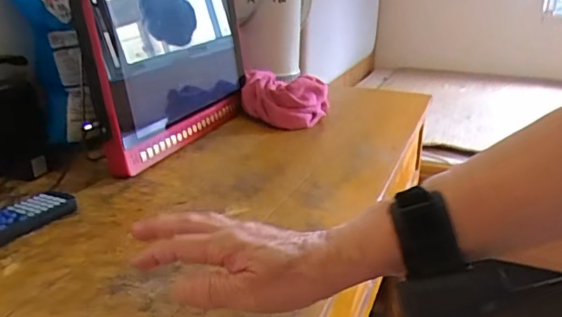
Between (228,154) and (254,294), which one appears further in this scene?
(228,154)

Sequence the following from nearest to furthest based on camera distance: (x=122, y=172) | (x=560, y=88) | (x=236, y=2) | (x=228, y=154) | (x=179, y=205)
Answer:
(x=179, y=205)
(x=122, y=172)
(x=228, y=154)
(x=236, y=2)
(x=560, y=88)

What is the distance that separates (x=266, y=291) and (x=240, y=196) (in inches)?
11.51

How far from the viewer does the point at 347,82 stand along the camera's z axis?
1.755 meters

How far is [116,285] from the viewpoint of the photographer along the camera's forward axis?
44.1 cm

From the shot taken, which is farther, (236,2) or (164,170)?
(236,2)

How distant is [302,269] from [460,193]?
11.7cm

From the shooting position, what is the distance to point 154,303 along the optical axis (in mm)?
419

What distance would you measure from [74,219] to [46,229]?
29 mm

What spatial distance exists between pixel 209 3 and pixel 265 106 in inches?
75.96

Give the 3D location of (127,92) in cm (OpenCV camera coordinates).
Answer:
(-74.5, -32.0, 255.5)

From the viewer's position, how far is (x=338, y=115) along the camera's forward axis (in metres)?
0.958

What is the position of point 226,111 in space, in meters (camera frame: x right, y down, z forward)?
(-0.094, -0.080, 0.890)

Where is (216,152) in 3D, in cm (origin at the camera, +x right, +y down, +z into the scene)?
(-9.4, -0.8, 76.1)

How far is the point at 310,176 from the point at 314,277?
1.130ft

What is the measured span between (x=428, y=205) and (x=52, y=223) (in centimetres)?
38.8

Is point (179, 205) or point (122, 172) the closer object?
point (179, 205)

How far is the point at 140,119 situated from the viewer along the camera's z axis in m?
2.703

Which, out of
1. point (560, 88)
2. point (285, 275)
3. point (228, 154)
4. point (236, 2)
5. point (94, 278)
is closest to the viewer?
point (285, 275)

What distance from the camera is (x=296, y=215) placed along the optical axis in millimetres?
580

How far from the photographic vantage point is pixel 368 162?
0.759 meters

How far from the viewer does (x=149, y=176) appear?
65.8cm

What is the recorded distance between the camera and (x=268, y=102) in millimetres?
875
